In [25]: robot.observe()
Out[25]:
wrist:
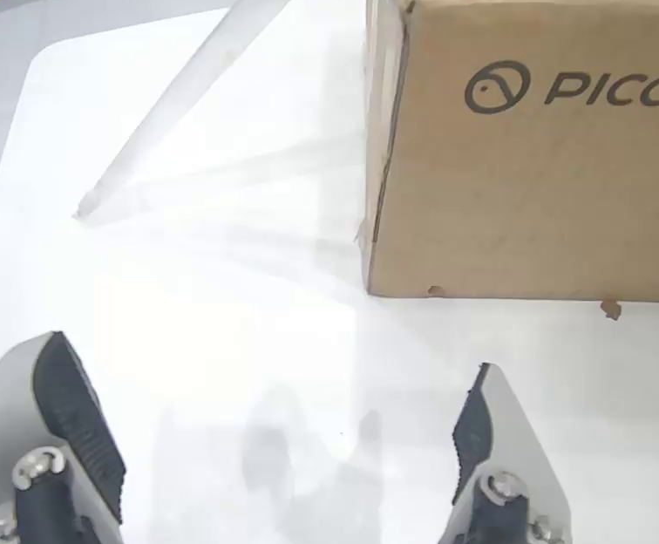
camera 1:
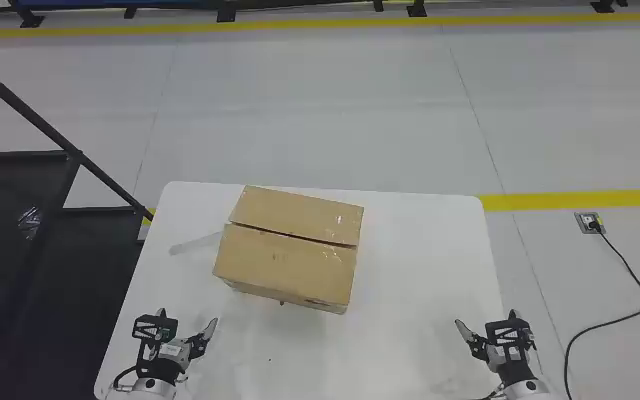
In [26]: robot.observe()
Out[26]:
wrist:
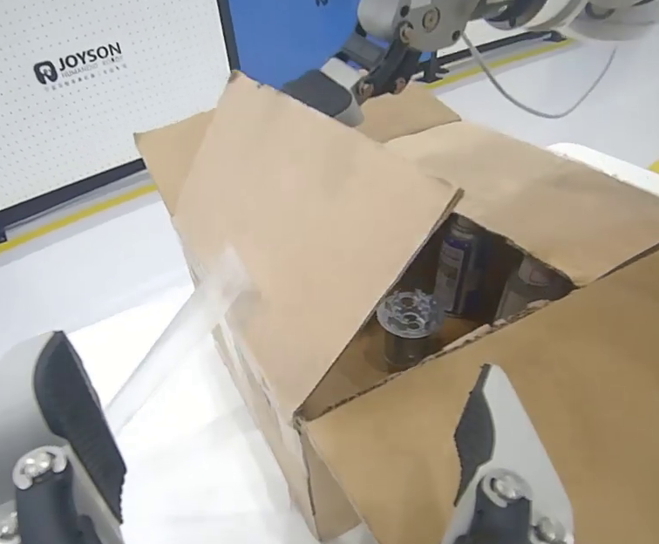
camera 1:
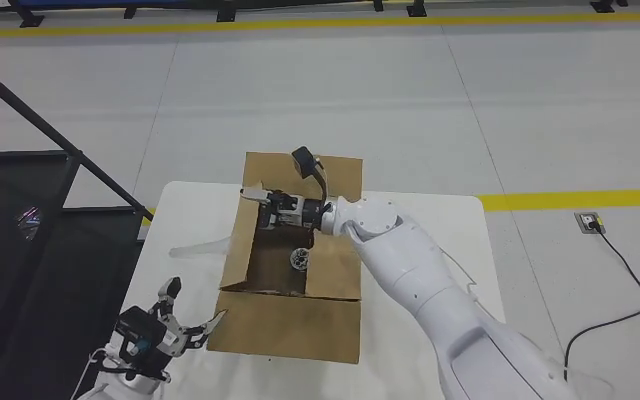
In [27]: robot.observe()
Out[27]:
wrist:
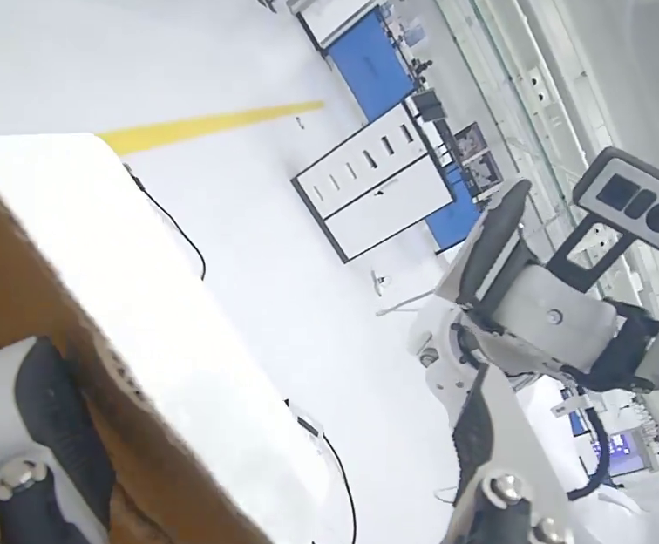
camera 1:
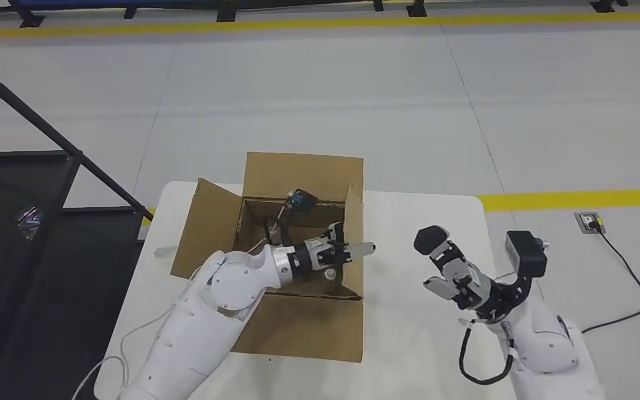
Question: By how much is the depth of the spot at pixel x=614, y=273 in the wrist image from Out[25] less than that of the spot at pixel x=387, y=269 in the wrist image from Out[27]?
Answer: 137.7 inches

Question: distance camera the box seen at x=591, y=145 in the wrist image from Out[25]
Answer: approximately 6.3 inches

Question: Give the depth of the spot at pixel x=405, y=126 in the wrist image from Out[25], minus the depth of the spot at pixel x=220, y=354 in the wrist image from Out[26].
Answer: -9.8 inches

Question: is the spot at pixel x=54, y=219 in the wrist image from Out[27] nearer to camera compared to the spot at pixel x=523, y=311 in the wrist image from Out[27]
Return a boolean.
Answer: false

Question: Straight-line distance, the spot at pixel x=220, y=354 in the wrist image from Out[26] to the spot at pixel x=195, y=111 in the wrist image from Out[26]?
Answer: approximately 91.6 inches

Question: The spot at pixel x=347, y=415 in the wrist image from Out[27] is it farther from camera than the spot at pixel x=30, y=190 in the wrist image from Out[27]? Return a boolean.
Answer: true

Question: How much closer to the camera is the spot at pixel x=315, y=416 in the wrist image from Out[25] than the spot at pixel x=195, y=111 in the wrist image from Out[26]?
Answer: 86.2 inches

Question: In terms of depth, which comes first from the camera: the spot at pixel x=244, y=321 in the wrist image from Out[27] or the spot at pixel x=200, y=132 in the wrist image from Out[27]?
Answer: the spot at pixel x=244, y=321 in the wrist image from Out[27]

